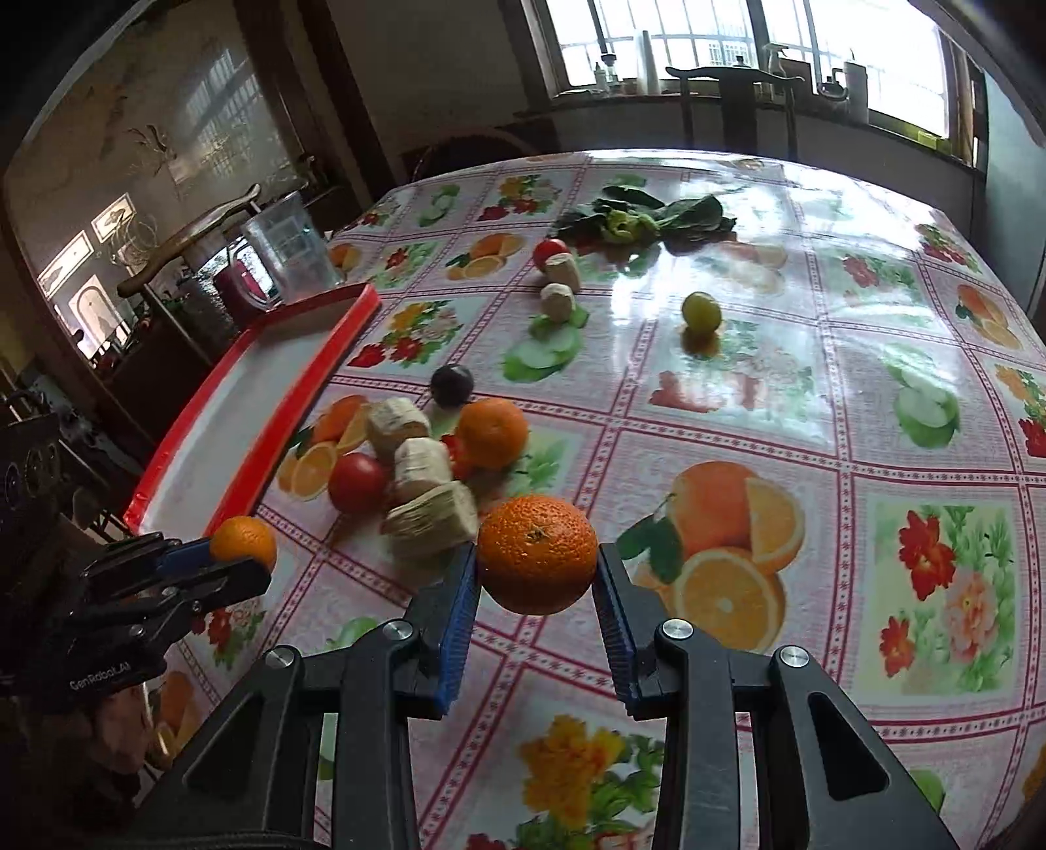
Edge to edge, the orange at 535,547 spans 3.4 cm.
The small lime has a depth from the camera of 22.2 cm.
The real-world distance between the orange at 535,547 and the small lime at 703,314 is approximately 19.2 cm.
